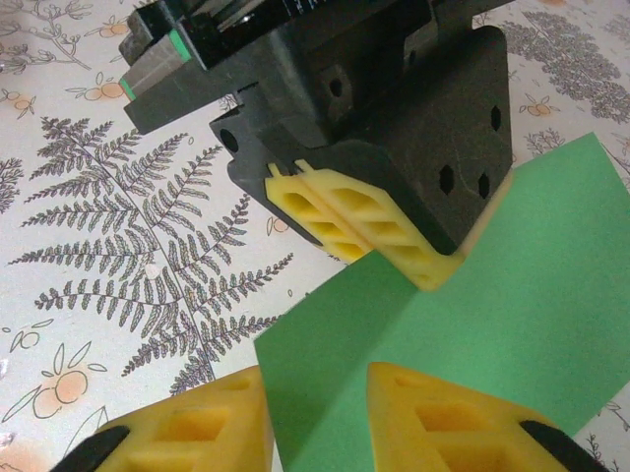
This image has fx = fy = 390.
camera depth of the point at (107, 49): 8.9 inches
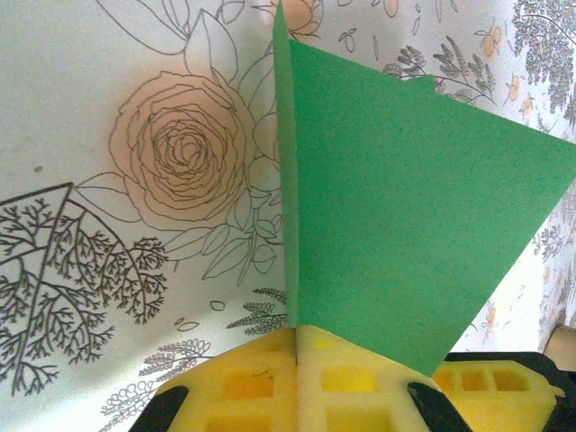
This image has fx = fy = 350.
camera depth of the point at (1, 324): 2.9 inches
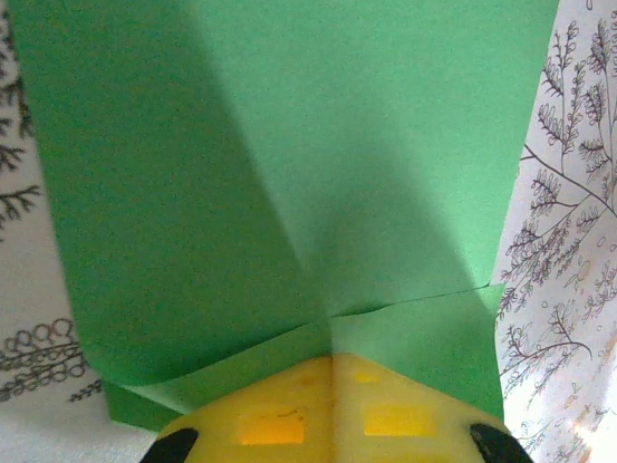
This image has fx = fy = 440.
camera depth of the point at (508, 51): 3.5 inches
